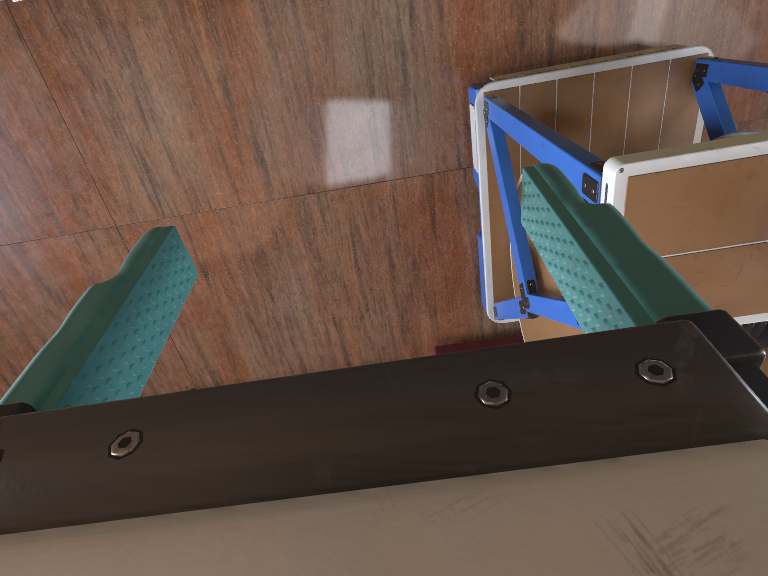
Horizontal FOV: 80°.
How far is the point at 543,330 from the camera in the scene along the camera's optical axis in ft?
3.41

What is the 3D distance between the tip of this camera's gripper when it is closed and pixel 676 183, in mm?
492

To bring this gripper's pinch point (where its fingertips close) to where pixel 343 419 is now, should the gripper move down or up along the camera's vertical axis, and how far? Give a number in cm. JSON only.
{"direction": "down", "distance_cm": 3.9}

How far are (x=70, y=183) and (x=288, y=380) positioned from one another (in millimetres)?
1569

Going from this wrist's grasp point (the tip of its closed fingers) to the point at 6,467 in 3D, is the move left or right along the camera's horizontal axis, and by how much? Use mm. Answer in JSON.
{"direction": "left", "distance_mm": 41}

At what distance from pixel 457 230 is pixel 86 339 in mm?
1367

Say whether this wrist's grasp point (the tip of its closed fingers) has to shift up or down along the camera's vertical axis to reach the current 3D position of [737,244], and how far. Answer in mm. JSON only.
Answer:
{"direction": "up", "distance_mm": 30}

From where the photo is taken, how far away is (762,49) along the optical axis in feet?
3.91

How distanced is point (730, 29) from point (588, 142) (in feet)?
1.54

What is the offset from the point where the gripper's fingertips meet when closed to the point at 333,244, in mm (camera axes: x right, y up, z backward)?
(-147, 115, -1289)

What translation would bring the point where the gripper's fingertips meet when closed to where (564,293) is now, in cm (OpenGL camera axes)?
(5.8, -2.3, 3.1)

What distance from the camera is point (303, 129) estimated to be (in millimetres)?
1263

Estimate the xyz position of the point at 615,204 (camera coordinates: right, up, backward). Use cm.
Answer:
(25.9, 9.4, -51.5)

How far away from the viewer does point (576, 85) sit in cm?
108.2

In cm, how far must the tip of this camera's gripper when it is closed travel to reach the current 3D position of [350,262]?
132.7

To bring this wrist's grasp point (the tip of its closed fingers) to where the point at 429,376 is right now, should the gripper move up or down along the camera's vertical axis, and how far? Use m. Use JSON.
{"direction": "down", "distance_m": 0.034}

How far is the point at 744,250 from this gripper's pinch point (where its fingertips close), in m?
0.59

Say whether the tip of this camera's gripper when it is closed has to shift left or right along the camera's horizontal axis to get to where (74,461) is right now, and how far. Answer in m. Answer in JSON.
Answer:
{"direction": "left", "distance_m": 0.031}

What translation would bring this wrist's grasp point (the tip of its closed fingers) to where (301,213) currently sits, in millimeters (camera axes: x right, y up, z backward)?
(-238, 203, -1235)

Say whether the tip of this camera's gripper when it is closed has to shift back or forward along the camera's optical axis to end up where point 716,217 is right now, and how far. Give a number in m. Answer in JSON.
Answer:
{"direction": "forward", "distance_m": 0.373}
